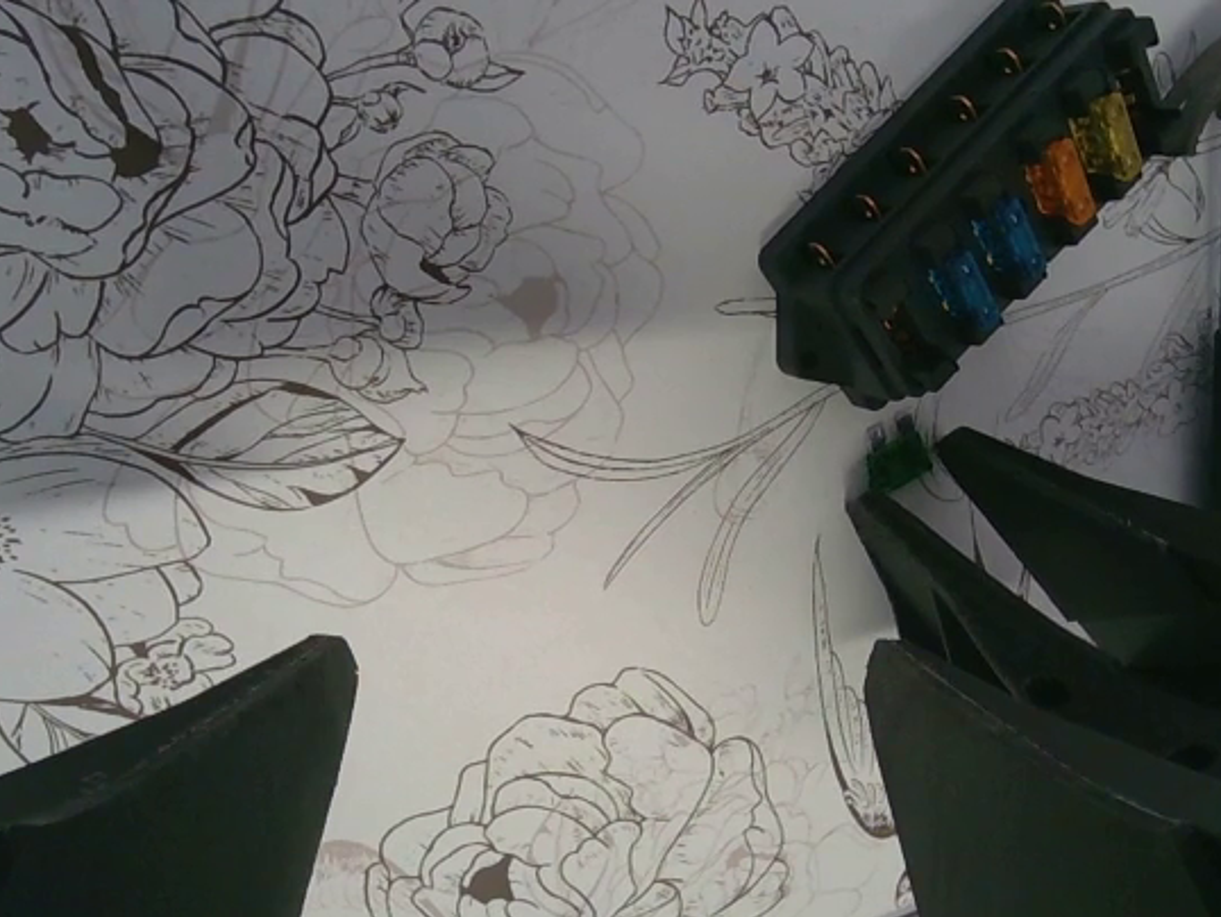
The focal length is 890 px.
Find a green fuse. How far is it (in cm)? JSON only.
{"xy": [899, 459], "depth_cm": 24.6}
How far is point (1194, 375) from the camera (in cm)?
28.5
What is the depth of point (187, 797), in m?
0.10
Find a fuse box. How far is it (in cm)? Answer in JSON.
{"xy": [1036, 125], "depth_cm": 19.0}
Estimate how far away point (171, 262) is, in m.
0.16
